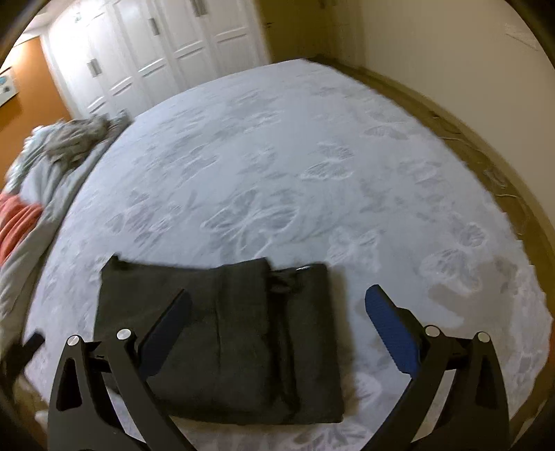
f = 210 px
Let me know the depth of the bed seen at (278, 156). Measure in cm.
approx. 37.9 centimetres
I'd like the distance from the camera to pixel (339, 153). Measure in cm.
approx. 34.9 centimetres
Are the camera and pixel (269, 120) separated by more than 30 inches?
no
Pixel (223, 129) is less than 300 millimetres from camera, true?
no
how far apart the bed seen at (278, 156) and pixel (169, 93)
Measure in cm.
approx. 198.3 centimetres
